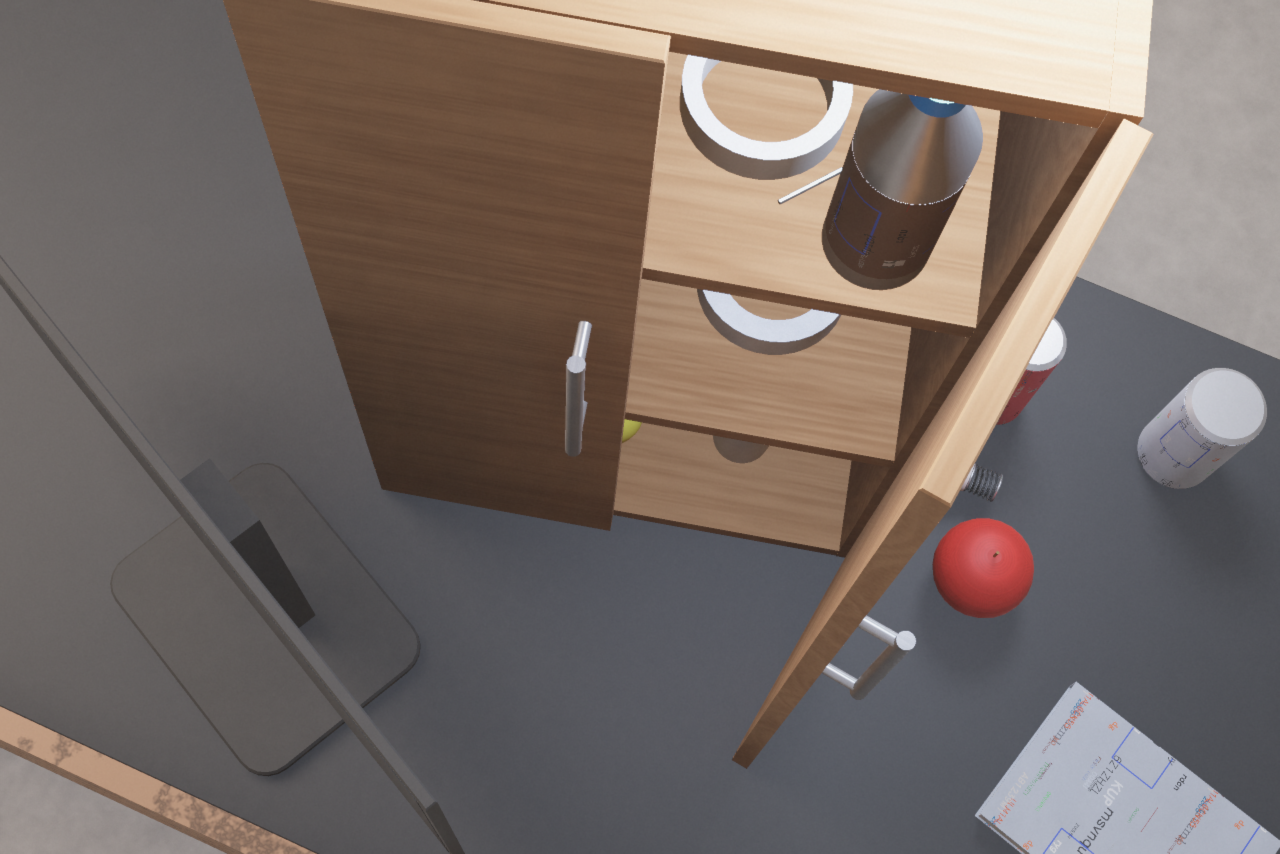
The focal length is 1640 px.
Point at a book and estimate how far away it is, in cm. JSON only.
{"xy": [1111, 793], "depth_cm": 130.0}
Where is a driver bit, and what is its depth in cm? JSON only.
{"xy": [809, 186], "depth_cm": 94.1}
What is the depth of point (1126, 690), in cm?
134.7
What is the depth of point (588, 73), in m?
0.71
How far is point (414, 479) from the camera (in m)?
1.33
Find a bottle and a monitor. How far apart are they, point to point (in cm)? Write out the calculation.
Bottle: pixel (899, 187), depth ≈ 81.5 cm
Monitor: pixel (227, 627), depth ≈ 131.8 cm
Difference across the image ≈ 53.7 cm
Depth difference = 131.8 − 81.5 = 50.3 cm
Straight-line distance = √(difference across the image² + depth difference²) = √(53.7² + 50.3²) = 73.6 cm
